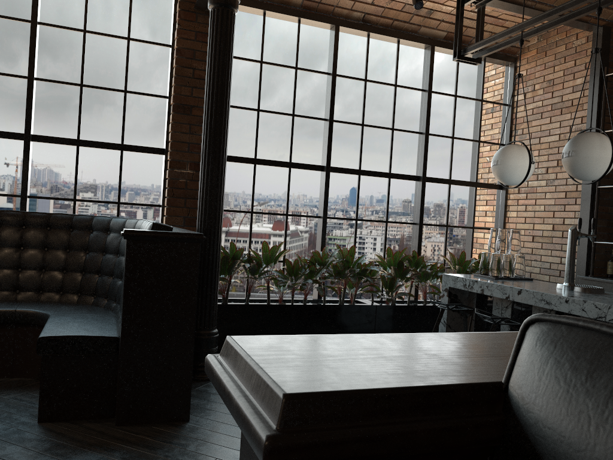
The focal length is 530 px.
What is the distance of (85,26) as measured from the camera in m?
4.95

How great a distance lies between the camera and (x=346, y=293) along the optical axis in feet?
18.8

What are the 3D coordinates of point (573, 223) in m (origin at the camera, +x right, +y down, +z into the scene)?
(2.87, -0.07, 5.70)

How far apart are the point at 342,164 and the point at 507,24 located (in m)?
2.51

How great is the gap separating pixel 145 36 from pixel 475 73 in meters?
3.90

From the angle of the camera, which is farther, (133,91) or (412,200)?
(412,200)

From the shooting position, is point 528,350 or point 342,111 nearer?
point 528,350

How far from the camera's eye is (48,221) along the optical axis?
439cm

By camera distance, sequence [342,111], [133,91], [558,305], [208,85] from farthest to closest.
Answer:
[342,111] → [133,91] → [208,85] → [558,305]

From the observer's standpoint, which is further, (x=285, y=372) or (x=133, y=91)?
(x=133, y=91)

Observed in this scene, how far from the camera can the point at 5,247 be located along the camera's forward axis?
4255 mm

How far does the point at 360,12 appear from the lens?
5.77 meters

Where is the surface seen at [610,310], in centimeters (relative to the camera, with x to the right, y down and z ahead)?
(176, 47, 307)

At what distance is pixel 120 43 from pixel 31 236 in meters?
2.04

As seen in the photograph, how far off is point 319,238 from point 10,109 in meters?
3.23

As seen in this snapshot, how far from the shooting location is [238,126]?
5513mm

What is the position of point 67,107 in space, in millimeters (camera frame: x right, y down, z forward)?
(-2223, -1138, 4935)

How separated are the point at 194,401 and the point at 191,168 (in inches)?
93.1

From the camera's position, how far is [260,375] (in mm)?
363

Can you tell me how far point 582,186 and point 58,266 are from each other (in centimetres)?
516

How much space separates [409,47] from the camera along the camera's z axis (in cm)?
619

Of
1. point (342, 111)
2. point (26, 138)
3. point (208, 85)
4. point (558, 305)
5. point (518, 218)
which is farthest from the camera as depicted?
point (518, 218)

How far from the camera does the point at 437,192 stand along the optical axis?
6.40 meters
